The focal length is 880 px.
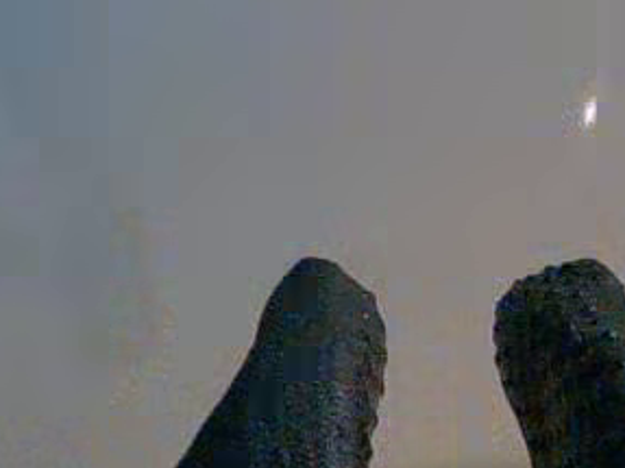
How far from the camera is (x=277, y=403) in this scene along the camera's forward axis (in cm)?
7.1

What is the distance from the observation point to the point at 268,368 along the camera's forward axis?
76 mm

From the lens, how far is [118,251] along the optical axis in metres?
0.297

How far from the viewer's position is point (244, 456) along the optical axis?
0.217 ft

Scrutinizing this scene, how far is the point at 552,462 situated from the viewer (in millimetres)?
80

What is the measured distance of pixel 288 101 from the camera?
24.8cm

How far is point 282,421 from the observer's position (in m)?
0.069

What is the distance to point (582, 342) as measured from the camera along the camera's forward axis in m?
0.077

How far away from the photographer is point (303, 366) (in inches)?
2.96
